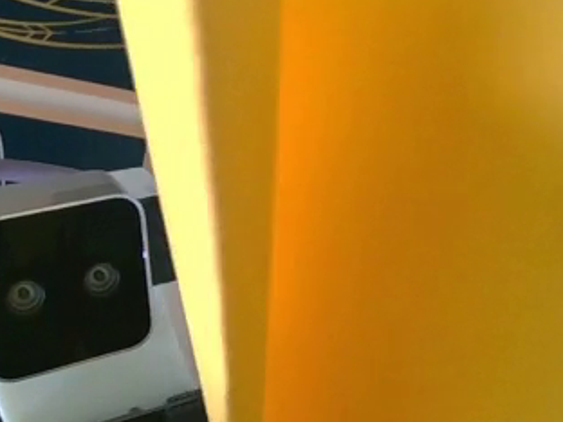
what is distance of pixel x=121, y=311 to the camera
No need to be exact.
18 cm.
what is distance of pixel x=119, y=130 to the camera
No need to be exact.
68 cm.
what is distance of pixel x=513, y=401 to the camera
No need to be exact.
10 cm.
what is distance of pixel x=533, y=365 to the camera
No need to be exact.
10 cm.
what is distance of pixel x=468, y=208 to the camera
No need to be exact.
12 cm.
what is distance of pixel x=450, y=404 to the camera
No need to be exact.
11 cm.
